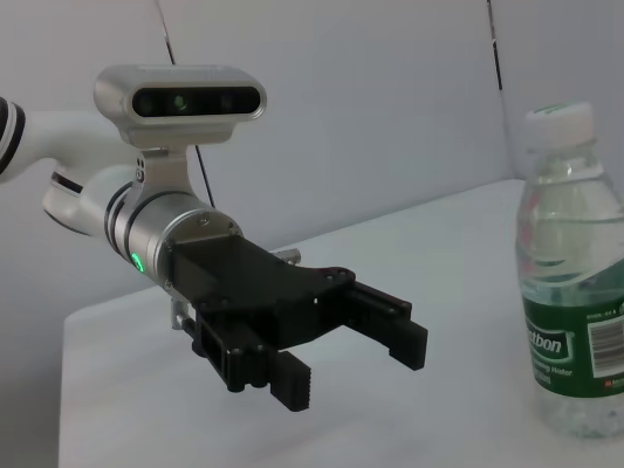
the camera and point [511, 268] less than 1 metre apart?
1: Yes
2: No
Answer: 1
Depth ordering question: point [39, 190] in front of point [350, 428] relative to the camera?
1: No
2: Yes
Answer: 1
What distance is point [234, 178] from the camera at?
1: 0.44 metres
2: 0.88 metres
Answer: 2
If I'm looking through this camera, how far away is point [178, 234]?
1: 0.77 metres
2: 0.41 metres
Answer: 2
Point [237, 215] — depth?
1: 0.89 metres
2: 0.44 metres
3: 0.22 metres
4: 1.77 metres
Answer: 1
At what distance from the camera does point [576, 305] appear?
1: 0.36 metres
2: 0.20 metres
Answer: 1
